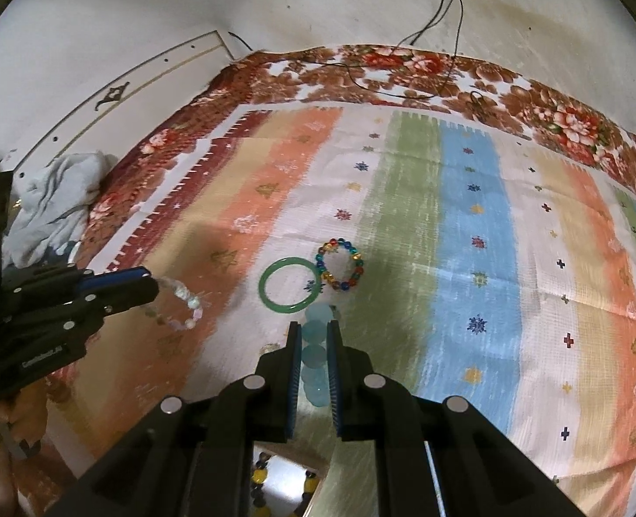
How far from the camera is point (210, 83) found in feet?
2.701

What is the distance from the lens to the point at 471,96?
570mm

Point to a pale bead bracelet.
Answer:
(184, 305)

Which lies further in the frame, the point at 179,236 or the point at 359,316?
the point at 179,236

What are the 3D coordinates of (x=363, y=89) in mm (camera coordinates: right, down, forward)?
(127, -467, 626)

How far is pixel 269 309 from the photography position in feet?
0.963

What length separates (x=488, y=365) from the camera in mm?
221

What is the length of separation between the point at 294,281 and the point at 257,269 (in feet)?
0.174

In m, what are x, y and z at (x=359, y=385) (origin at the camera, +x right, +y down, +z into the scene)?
(0.013, 0.038, 0.074)

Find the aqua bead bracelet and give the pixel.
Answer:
(315,364)

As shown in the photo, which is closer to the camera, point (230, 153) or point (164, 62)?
point (230, 153)

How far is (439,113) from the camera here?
20.60 inches

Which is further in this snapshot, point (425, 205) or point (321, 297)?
point (425, 205)

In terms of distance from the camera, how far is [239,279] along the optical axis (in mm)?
324

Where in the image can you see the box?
(280, 499)

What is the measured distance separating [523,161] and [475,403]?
48.4 centimetres

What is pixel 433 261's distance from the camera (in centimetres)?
30.6

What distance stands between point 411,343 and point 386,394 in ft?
0.675

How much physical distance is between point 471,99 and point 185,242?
784 mm

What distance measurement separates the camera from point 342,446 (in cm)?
20.1
